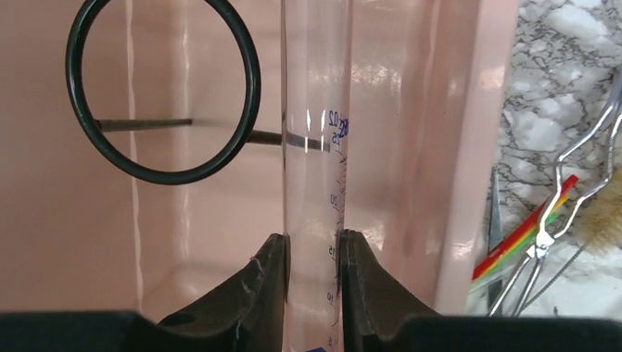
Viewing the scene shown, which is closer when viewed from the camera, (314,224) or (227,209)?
(314,224)

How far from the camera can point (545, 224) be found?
0.24 m

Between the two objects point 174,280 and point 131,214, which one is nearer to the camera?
point 131,214

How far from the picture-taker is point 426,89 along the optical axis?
0.26 meters

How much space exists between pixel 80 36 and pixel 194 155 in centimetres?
14.1

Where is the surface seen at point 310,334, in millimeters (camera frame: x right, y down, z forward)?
(0, 53, 132)

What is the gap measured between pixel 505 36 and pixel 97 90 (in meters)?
0.21

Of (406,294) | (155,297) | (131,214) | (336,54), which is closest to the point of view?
(406,294)

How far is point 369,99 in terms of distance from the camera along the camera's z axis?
266 millimetres

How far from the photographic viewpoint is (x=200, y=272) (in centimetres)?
31.4

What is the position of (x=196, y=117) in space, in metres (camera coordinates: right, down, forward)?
(-0.081, -0.042, 0.293)

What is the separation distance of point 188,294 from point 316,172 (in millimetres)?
230

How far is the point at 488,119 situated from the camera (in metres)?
0.12

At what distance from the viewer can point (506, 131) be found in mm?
250

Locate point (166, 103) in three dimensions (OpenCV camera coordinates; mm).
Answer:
(-98, -49, 281)

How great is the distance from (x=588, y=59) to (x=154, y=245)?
1.011 feet

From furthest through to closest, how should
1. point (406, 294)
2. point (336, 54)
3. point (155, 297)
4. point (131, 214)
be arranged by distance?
point (155, 297), point (131, 214), point (336, 54), point (406, 294)

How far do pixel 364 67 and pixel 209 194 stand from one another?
145 mm

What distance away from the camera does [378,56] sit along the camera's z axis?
10.21 inches

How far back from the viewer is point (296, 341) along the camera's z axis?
0.435ft

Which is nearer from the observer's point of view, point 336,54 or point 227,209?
point 336,54

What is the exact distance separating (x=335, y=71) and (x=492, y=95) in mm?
48

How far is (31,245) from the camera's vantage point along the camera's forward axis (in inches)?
8.07
